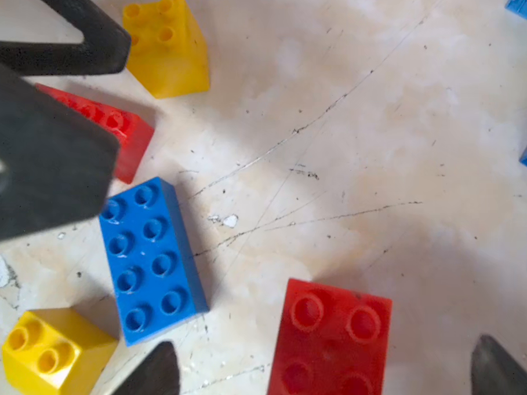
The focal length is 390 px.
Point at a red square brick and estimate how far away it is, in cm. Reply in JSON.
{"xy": [329, 349], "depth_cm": 10.9}
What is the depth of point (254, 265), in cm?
19.3
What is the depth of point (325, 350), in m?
0.11
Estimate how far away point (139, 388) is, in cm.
7.8
